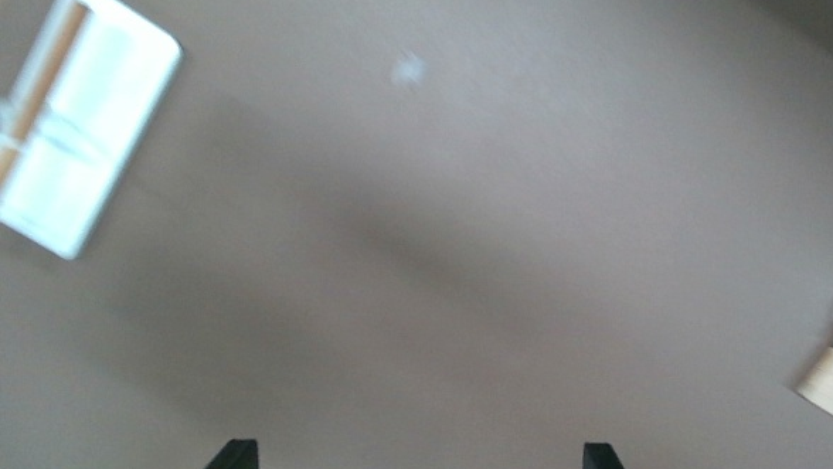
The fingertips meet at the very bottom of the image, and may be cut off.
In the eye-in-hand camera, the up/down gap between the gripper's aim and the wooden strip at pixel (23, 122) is 13 cm up.
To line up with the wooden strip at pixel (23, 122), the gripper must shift left.
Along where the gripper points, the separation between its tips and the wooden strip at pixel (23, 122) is 26 cm.
